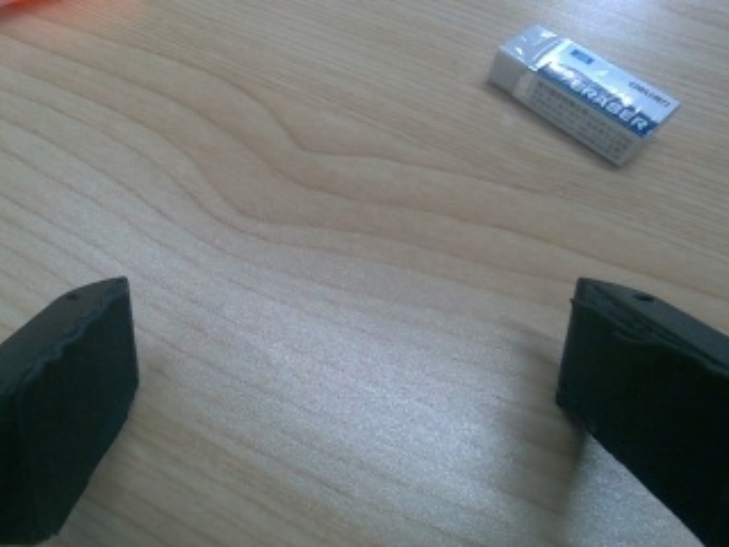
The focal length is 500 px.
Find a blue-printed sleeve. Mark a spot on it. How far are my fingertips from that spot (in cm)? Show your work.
Where the fingertips would meet: at (343, 301), depth ≈ 11.2 cm
Blue-printed sleeve: at (584, 94), depth ≈ 12.2 cm
Forward = object depth - fingertip depth = 12.2 - 11.2 = 1.0 cm
Right of the fingertips ≈ 6.1 cm
Down from the fingertips ≈ -5.1 cm
Straight-line distance = √(forward² + right² + down²) = √(1.0² + 6.1² + (-5.1)²) = 8.0 cm
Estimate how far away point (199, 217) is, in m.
0.119
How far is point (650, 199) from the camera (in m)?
0.121
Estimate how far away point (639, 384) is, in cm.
7.0
